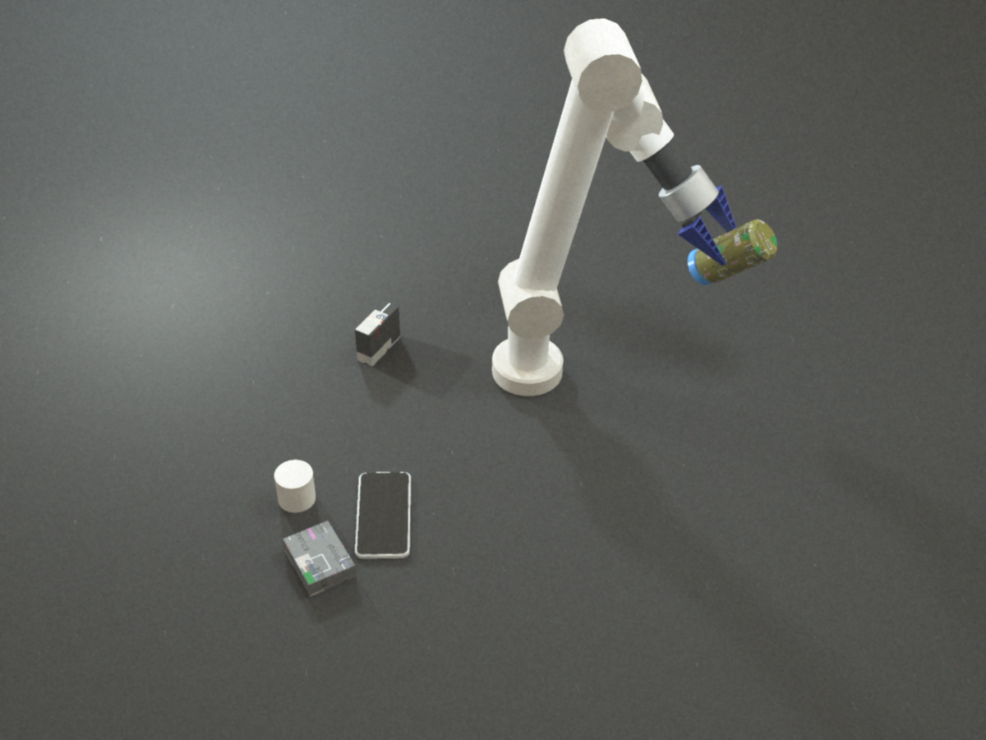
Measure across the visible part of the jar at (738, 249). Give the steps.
True size ≈ 13.7 cm
Opposite edges: (690, 272), (773, 234)
Size in pixels = √((773 − 690)² + (272 − 234)²) = 91 px
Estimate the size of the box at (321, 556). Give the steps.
True size ≈ 7.1 cm
Opposite edges: (296, 571), (342, 545)
Size in pixels = √((342 − 296)² + (571 − 545)²) = 53 px
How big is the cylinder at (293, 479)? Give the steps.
True size ≈ 7.3 cm
Opposite edges: (291, 460), (298, 511)
Size in pixels = √((298 − 291)² + (511 − 460)²) = 51 px
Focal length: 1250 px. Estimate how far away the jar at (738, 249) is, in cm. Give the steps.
Depth = focal length × true size ÷ size in pixels = 1250 × 13.7 ÷ 91 = 188.2 cm
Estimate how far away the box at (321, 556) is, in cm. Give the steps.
Depth = focal length × true size ÷ size in pixels = 1250 × 7.1 ÷ 53 = 167.5 cm
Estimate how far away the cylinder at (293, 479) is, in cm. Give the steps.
Depth = focal length × true size ÷ size in pixels = 1250 × 7.3 ÷ 51 = 178.9 cm
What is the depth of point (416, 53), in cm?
273.6
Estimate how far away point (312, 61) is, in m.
2.704
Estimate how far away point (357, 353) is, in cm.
200.4
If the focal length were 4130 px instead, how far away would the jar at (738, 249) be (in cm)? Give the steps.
Depth = focal length × true size ÷ size in pixels = 4130 × 13.7 ÷ 91 = 621.8 cm
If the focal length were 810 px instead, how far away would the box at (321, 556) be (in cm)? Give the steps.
Depth = focal length × true size ÷ size in pixels = 810 × 7.1 ÷ 53 = 108.5 cm
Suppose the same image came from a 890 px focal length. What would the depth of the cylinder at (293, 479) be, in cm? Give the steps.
Depth = focal length × true size ÷ size in pixels = 890 × 7.3 ÷ 51 = 127.4 cm
